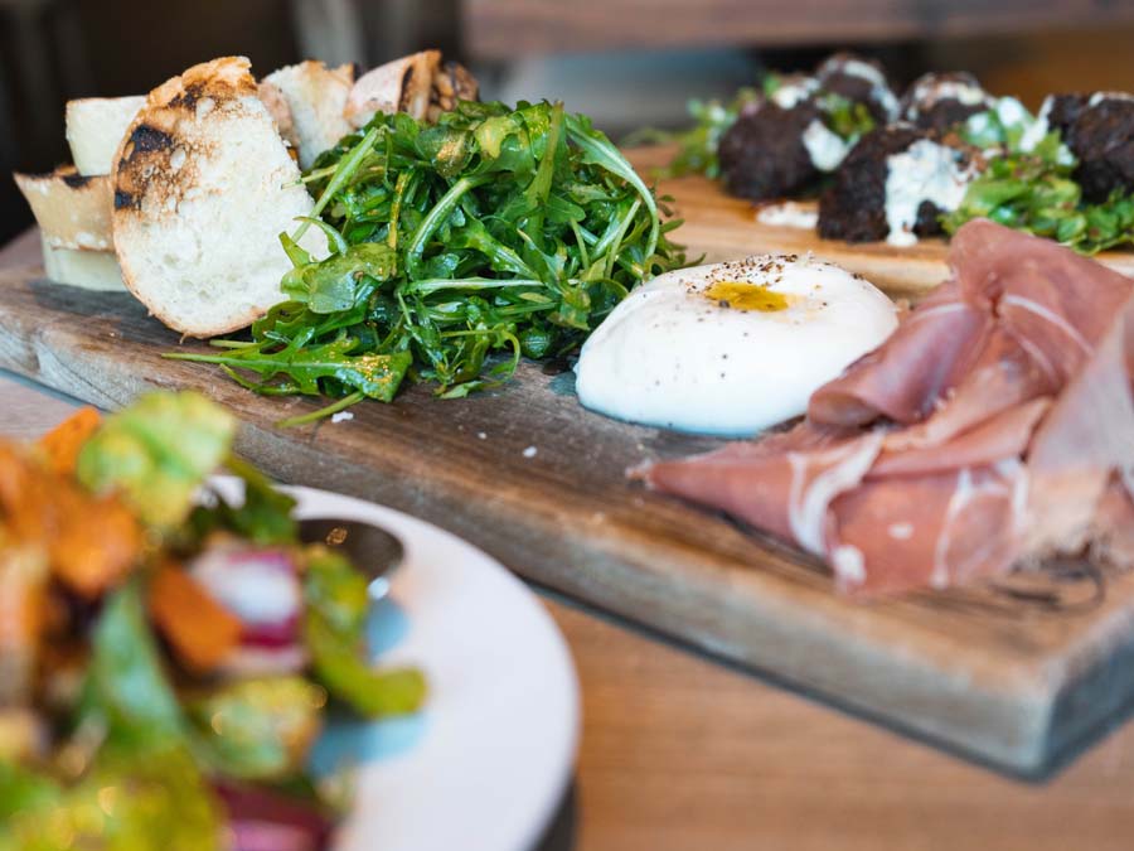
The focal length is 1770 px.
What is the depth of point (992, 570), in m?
0.396
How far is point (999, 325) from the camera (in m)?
0.437
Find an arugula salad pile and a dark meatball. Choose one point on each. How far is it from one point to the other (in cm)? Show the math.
Arugula salad pile: at (452, 257), depth ≈ 52.2 cm
Dark meatball: at (864, 187), depth ≈ 63.3 cm
Offset in the image plane ≈ 14.4 cm
Depth offset = 63.3 − 52.2 = 11.1 cm
Distance = √(offset in the image plane² + depth offset²) = √(14.4² + 11.1²) = 18.2 cm
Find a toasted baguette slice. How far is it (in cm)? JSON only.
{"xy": [207, 201], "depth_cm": 53.2}
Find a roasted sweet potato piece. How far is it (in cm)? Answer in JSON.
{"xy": [192, 619], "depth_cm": 33.2}
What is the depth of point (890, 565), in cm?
39.8
